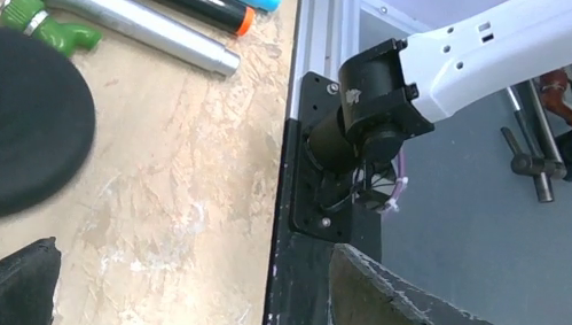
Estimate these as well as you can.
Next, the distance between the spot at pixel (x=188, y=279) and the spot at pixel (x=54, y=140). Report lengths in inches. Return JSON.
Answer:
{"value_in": 9.2}
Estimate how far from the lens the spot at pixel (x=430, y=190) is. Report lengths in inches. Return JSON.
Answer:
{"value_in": 24.6}
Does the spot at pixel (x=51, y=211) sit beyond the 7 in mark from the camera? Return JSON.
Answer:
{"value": true}
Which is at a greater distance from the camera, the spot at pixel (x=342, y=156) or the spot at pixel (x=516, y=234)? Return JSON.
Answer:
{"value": "spot at pixel (x=516, y=234)"}
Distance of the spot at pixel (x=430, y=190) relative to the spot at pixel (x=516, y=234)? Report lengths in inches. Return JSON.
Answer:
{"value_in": 5.8}
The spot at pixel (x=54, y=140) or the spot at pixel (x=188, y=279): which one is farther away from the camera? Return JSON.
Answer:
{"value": "spot at pixel (x=188, y=279)"}
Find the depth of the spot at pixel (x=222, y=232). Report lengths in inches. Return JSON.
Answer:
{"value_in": 17.9}
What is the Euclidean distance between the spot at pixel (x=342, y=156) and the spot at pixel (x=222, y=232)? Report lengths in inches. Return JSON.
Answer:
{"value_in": 5.5}
